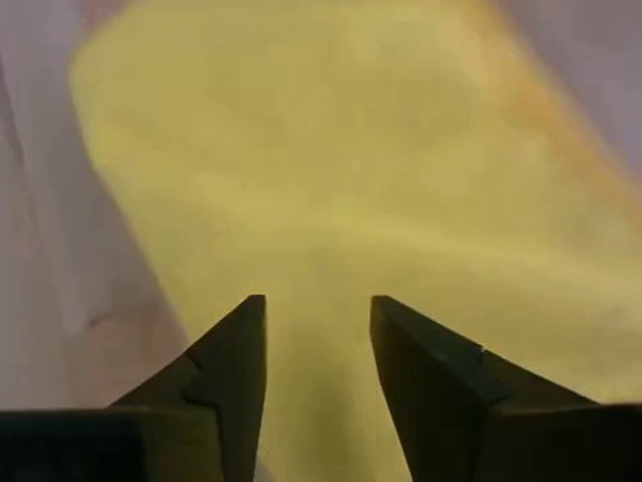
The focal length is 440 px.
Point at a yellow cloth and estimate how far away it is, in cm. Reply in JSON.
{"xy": [339, 145], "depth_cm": 16.8}
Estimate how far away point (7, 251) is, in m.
0.190
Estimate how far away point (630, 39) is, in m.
0.155
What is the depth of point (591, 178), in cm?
14.6
